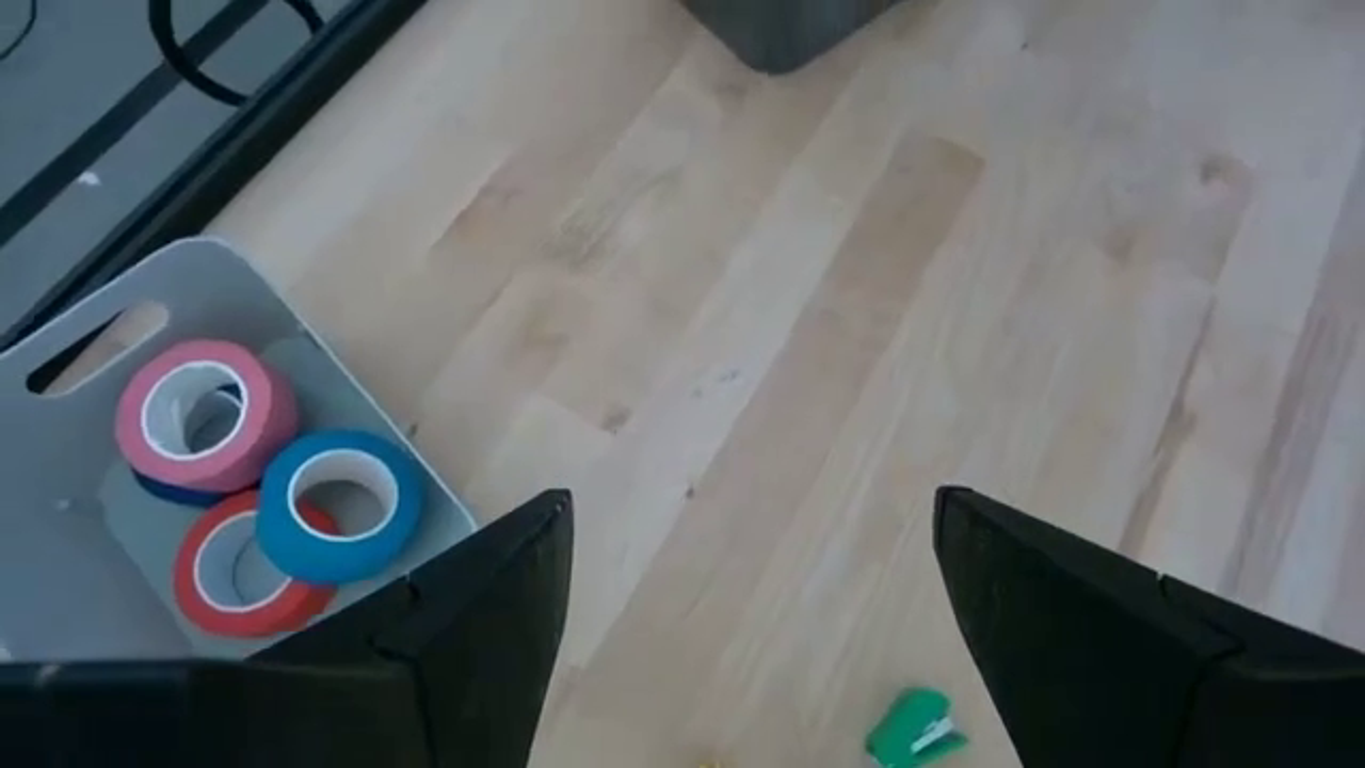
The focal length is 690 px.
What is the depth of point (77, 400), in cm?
28.5
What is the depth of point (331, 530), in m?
0.298
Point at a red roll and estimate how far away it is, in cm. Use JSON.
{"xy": [220, 534], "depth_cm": 28.8}
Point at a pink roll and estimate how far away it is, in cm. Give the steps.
Position in the image: (201, 365)
Opposite edges: (140, 370), (263, 466)
Apparent size = √((263 − 140)² + (466 − 370)²) = 156 px
True size ≈ 6.5 cm
Depth = focal length × true size ÷ apparent size = 690 × 6.5 ÷ 156 = 28.8 cm
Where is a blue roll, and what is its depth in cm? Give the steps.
Position in the image: (329, 457)
Opposite edges: (340, 432), (340, 583)
Apparent size = 583 − 432 = 151 px
True size ≈ 6.4 cm
Depth = focal length × true size ÷ apparent size = 690 × 6.4 ÷ 151 = 29.2 cm
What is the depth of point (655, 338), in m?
0.354
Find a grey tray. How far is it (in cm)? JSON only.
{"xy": [92, 534], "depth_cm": 28.8}
